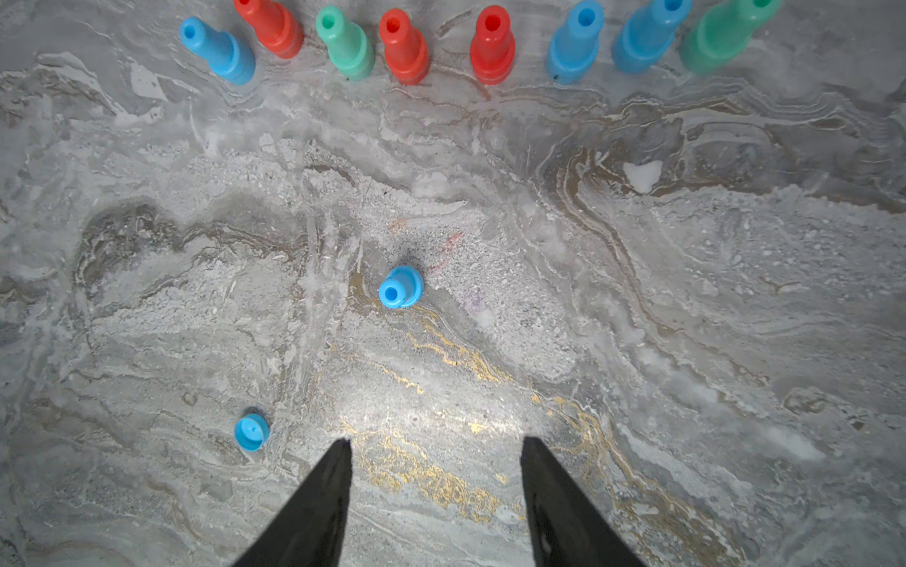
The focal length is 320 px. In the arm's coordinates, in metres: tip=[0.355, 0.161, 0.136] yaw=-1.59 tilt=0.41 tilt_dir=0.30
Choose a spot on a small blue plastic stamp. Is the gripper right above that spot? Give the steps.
Small blue plastic stamp: at (401, 290)
Where the gripper would land: (466, 341)
Offset right in the image ≈ -0.037 m
Offset up in the image ≈ 0.036 m
Image right, in the arm's axes = (cos(yaw), sin(yaw)) = (cos(-1.59), sin(-1.59)) = (-0.019, -1.000)
Image up, in the arm's axes = (-sin(yaw), cos(yaw)) = (1.000, -0.019)
Move = offset right * image right + offset up * image up = -0.037 * (-0.019, -1.000) + 0.036 * (1.000, -0.019) = (0.037, 0.036) m
New position = tip + move = (0.355, 0.161) + (0.037, 0.036) = (0.392, 0.197) m
Length of the move = sqrt(0.037^2 + 0.036^2) = 0.052 m
Lined up (within 0.02 m)? 0.052 >= 0.02, so no
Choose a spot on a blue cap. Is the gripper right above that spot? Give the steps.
Blue cap: at (253, 432)
Where the gripper would land: (466, 341)
Offset right in the image ≈ -0.172 m
Offset up in the image ≈ -0.078 m
Image right, in the arm's axes = (cos(yaw), sin(yaw)) = (cos(-1.59), sin(-1.59)) = (-0.019, -1.000)
Image up, in the arm's axes = (-sin(yaw), cos(yaw)) = (1.000, -0.019)
Move = offset right * image right + offset up * image up = -0.172 * (-0.019, -1.000) + (-0.078) * (1.000, -0.019) = (-0.075, 0.173) m
New position = tip + move = (0.355, 0.161) + (-0.075, 0.173) = (0.280, 0.334) m
Length of the move = sqrt((-0.075)^2 + 0.173^2) = 0.189 m
Lined up (within 0.02 m)? 0.189 >= 0.02, so no
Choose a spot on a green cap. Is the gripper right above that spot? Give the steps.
Green cap: at (718, 38)
Where the gripper would land: (466, 341)
Offset right in the image ≈ 0.128 m
Offset up in the image ≈ 0.158 m
Image right, in the arm's axes = (cos(yaw), sin(yaw)) = (cos(-1.59), sin(-1.59)) = (-0.019, -1.000)
Image up, in the arm's axes = (-sin(yaw), cos(yaw)) = (1.000, -0.019)
Move = offset right * image right + offset up * image up = 0.128 * (-0.019, -1.000) + 0.158 * (1.000, -0.019) = (0.156, -0.131) m
New position = tip + move = (0.355, 0.161) + (0.156, -0.131) = (0.511, 0.030) m
Length of the move = sqrt(0.156^2 + (-0.131)^2) = 0.204 m
Lined up (within 0.02 m)? 0.204 >= 0.02, so no
